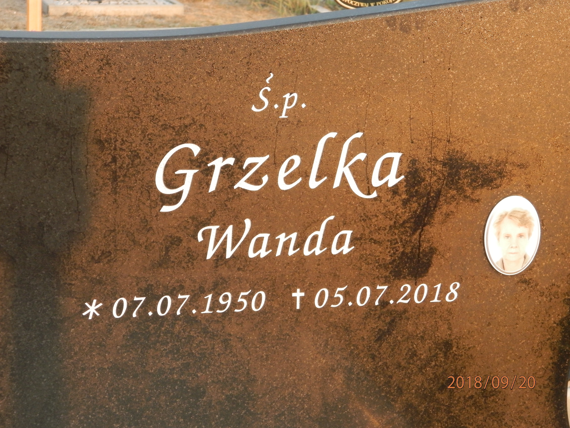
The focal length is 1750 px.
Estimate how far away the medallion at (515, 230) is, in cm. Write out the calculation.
Endpoints: (512, 195), (512, 274)
True size ≈ 14.4 cm
Size in pixels = 274 - 195 = 79 px
Distance from the camera = focal length · true size / size in pixels = 1750 · 14.4 / 79 = 319.0 cm
